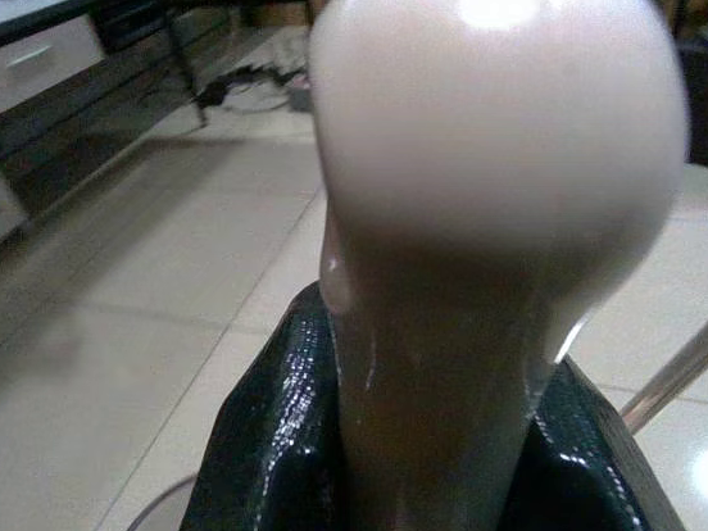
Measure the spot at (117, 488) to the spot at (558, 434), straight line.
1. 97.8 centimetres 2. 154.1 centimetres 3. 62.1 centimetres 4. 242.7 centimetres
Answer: 1
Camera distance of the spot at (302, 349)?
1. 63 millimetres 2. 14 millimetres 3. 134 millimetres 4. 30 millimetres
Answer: 1
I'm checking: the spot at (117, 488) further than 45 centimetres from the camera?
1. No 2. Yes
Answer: 2
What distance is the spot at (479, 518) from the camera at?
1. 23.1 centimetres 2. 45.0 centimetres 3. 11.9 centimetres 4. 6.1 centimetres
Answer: 4
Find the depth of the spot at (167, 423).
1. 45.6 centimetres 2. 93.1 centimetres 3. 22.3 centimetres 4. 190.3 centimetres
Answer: 2
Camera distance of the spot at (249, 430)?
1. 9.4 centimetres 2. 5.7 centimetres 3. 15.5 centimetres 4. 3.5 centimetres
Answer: 2
